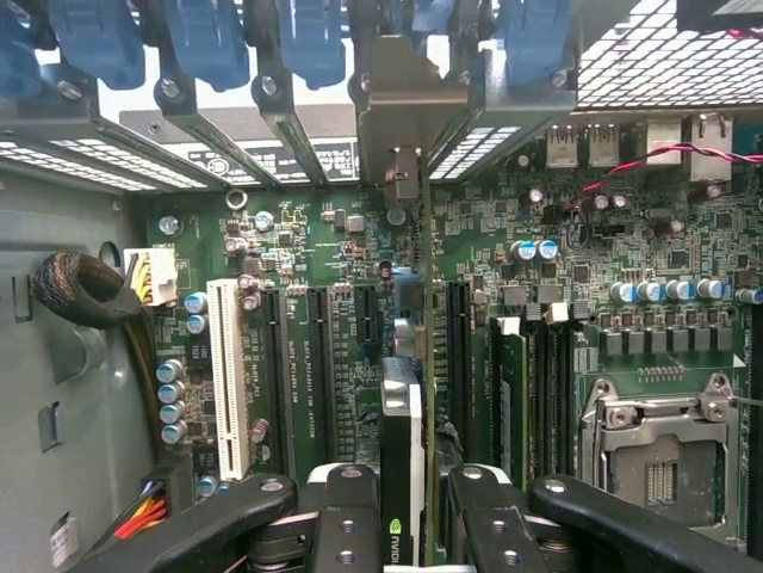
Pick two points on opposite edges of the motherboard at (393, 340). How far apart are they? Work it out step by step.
Actual size ≈ 27.4 cm
Endpoints: (156, 328), (749, 358)
Size in the image = √((749 − 156)² + (358 − 328)²) = 594 px
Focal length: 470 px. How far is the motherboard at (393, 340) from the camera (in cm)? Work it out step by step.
Distance from the camera = focal length × actual size ÷ size in the image = 470 × 27.4 ÷ 594 = 21.7 cm
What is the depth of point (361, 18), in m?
0.092
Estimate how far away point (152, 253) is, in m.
0.186
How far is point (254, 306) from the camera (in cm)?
19.9
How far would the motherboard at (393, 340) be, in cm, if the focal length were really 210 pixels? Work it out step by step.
Distance from the camera = focal length × actual size ÷ size in the image = 210 × 27.4 ÷ 594 = 9.7 cm
